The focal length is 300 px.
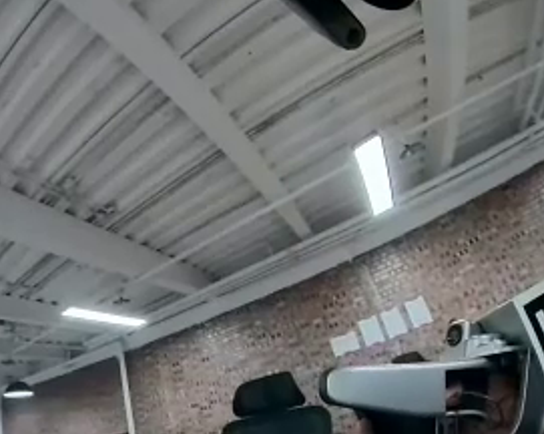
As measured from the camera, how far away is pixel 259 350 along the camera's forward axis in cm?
385.4

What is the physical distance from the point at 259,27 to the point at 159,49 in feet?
2.409

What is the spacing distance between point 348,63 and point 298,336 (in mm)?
3042

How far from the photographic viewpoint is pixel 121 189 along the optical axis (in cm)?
242.0

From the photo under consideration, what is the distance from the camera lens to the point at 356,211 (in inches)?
161.29

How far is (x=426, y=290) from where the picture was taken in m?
3.578

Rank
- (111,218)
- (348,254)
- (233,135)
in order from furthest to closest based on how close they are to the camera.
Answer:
(348,254) > (111,218) > (233,135)

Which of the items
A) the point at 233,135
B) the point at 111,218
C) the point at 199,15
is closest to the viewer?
the point at 199,15

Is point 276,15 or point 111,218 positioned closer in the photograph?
point 276,15

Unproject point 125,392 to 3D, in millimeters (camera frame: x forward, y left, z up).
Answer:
(4037, 2325, -2914)

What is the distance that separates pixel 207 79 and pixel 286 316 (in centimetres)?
302.0

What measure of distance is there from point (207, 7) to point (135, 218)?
1971 millimetres

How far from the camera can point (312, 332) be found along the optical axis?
3.757 meters

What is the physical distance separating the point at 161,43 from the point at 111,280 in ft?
10.289

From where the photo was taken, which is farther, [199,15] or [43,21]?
[199,15]

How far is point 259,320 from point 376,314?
4.928ft

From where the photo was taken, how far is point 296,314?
12.851 ft

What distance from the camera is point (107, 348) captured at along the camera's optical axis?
4.470 metres

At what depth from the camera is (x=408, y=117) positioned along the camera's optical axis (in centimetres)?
304.7

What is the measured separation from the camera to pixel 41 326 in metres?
3.707

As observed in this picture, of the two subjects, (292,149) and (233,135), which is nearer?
(233,135)

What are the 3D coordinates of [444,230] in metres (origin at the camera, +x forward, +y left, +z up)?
(3.791, -2.138, -0.093)

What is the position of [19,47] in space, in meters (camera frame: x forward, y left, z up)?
(1.222, 1.255, 1.023)
